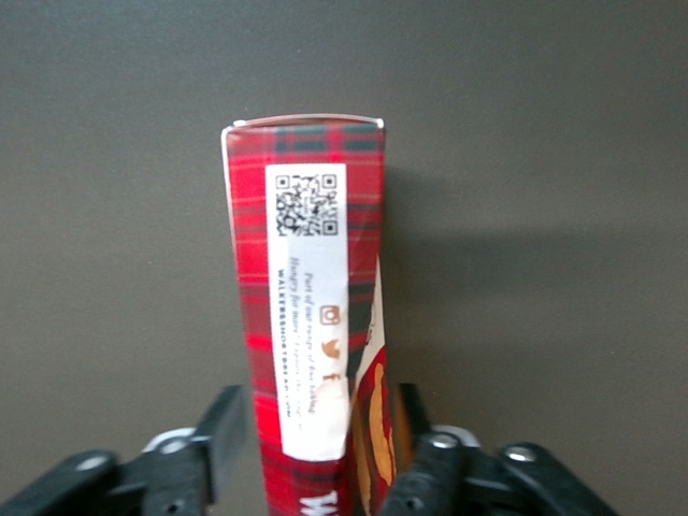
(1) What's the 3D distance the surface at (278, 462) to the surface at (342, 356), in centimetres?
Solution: 3.3 cm
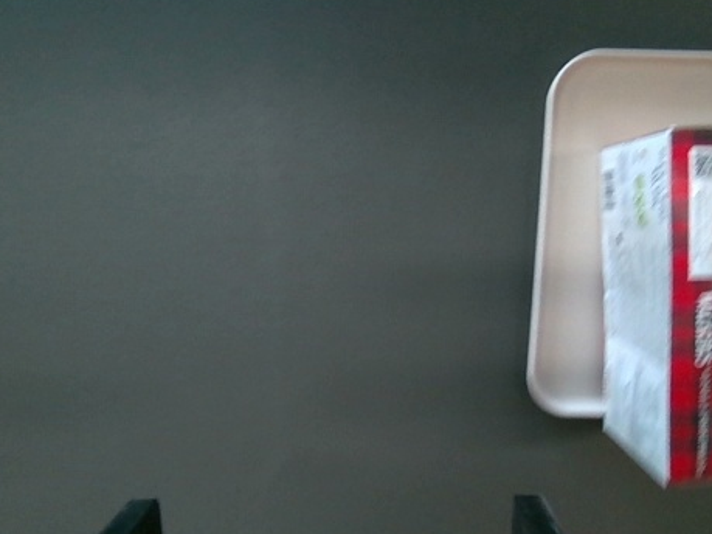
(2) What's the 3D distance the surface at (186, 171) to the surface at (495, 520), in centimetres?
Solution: 36.1 cm
